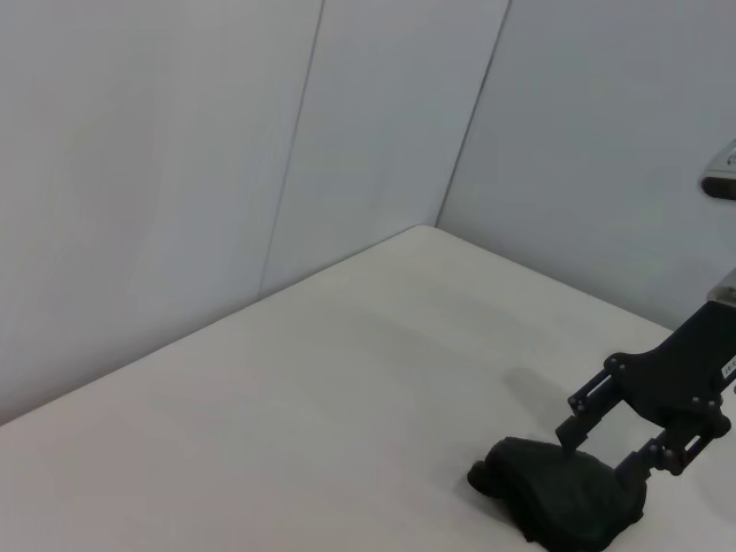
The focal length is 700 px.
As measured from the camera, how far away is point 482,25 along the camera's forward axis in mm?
784

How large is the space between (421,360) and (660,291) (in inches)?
14.90

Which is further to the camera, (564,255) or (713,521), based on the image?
(564,255)

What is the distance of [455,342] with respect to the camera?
66.4cm

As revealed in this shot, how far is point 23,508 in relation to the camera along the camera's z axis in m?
0.375

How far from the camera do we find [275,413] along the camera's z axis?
19.65 inches

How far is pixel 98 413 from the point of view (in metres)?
0.453

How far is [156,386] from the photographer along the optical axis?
491 mm

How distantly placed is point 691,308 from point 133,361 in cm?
63.3

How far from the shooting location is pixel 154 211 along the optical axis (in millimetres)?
467

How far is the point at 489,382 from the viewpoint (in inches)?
24.24

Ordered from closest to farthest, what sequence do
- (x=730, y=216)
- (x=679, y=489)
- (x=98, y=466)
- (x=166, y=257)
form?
(x=98, y=466)
(x=166, y=257)
(x=679, y=489)
(x=730, y=216)

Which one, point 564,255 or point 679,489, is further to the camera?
point 564,255

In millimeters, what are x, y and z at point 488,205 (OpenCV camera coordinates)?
(166, -97, 911)

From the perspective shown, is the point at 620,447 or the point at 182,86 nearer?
the point at 182,86

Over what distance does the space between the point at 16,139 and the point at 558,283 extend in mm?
665

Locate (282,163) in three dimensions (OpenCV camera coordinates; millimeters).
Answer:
(-63, -94, 570)

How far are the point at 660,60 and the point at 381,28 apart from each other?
34.4 centimetres

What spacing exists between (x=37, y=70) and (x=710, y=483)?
1.837 ft

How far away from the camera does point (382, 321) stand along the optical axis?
2.170 feet

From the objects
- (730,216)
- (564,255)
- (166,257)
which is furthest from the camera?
(564,255)

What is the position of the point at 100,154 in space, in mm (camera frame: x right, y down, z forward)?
(-149, -72, 407)

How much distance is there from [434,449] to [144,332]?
0.752 feet
